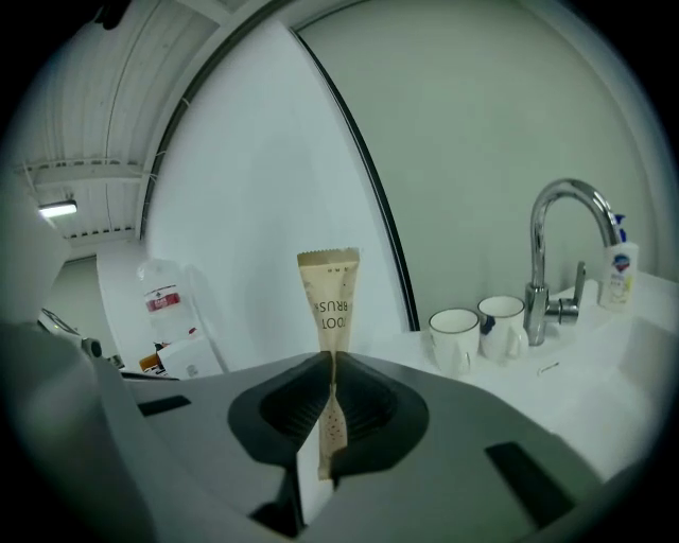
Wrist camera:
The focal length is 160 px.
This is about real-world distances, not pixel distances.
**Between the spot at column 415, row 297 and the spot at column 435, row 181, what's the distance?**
326 millimeters.

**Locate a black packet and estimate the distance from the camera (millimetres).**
Black packet not found.

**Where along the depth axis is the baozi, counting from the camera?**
Baozi not visible.

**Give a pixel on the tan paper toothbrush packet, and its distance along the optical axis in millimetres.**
column 330, row 301, 114 millimeters

